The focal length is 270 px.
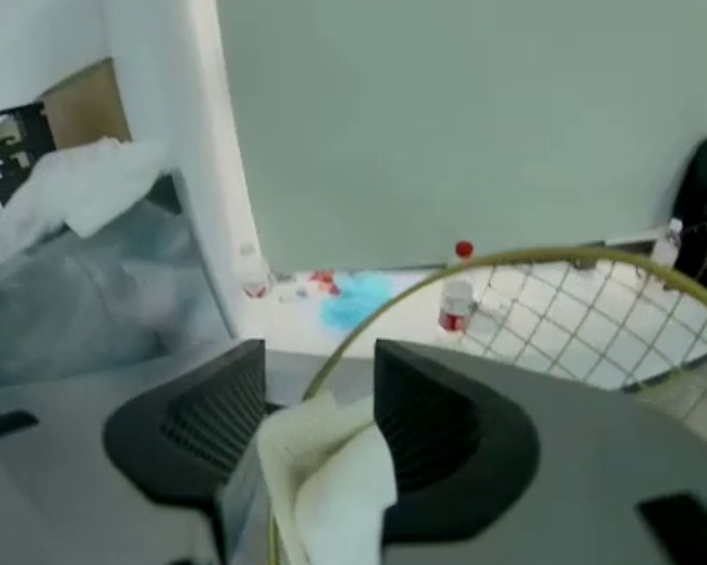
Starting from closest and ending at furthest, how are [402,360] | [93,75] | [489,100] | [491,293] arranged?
1. [402,360]
2. [93,75]
3. [489,100]
4. [491,293]

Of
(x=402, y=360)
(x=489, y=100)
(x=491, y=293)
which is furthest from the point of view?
(x=491, y=293)

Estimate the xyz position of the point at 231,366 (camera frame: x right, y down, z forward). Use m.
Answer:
(-0.041, 0.031, 0.092)

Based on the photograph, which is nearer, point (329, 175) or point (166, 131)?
point (166, 131)

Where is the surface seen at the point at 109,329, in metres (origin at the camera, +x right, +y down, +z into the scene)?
(-0.286, 0.076, 0.264)

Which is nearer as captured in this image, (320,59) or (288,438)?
(288,438)

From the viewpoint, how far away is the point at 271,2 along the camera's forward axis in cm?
29.9

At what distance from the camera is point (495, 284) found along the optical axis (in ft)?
2.21

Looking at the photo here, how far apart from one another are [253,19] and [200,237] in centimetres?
41.1

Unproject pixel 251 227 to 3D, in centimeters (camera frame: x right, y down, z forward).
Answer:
(-21.7, -11.0, 54.9)

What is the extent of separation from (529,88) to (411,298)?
0.53 metres

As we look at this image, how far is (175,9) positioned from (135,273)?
41.0 centimetres

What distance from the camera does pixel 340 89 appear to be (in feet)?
1.34

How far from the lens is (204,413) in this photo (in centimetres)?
7.6

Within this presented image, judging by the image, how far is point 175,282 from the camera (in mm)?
371

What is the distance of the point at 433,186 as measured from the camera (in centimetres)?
52.9

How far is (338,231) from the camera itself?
58.4 cm

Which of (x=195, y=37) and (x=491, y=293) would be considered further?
(x=491, y=293)

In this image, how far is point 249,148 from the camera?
463 mm

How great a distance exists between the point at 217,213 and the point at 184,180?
0.10m

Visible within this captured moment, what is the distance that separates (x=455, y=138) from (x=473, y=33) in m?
0.20

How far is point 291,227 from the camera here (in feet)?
1.89

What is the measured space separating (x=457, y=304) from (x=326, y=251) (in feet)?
0.97
